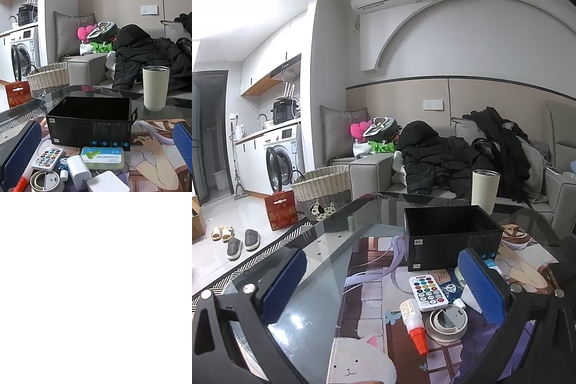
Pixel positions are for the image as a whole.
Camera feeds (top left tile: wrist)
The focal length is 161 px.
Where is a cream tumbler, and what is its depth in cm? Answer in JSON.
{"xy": [155, 88], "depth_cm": 44.4}
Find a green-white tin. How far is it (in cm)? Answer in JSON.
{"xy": [102, 161], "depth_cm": 25.0}
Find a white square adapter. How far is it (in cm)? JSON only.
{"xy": [108, 186], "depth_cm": 18.8}
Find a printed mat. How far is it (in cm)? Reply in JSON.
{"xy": [152, 158], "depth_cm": 26.8}
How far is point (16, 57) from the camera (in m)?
1.579
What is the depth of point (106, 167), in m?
0.242
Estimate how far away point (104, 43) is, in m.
1.407
